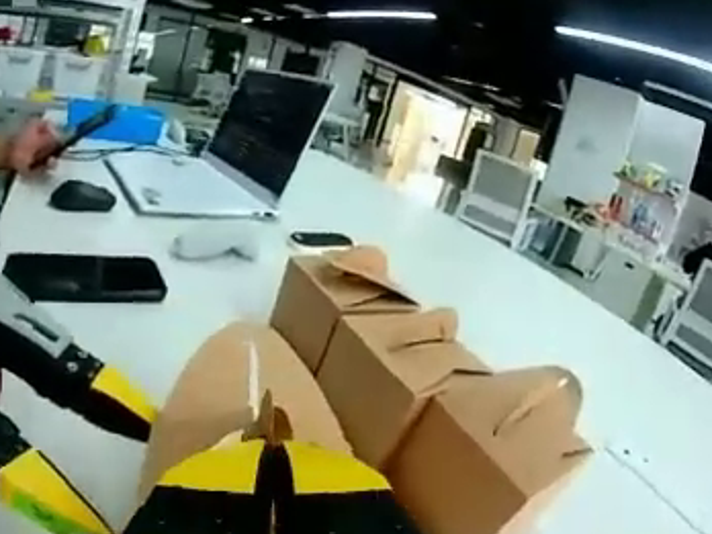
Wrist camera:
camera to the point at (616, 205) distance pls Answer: Maybe 3.420m.
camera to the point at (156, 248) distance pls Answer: Maybe 0.497m.
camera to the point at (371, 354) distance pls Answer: Maybe 0.296m.
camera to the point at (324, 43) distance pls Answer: Maybe 5.346m.
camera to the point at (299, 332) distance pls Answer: Maybe 0.378m.
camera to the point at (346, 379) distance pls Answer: Maybe 0.316m.
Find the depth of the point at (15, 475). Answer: Maybe 0.108m.
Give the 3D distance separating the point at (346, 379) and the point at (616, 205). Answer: Roughly 3.992m.
